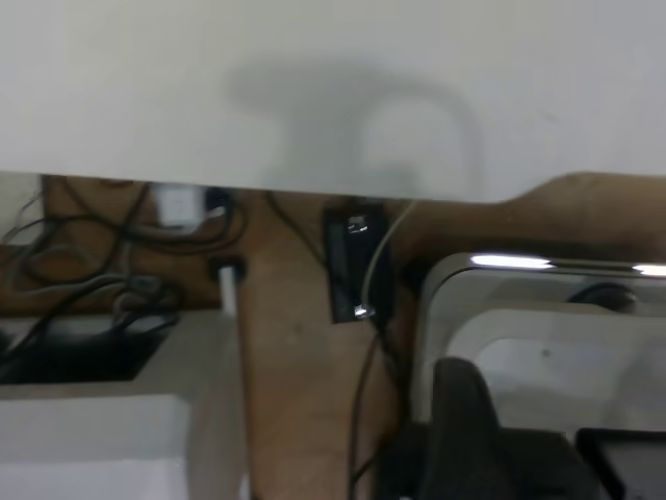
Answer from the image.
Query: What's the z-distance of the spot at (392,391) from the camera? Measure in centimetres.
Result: 127.9 cm
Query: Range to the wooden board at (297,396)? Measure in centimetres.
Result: 129.2 cm
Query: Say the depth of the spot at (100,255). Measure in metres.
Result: 1.232 m
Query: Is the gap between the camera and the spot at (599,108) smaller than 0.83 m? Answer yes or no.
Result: yes
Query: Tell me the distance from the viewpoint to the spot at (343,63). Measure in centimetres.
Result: 40.8 cm
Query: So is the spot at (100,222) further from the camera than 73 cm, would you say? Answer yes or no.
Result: yes
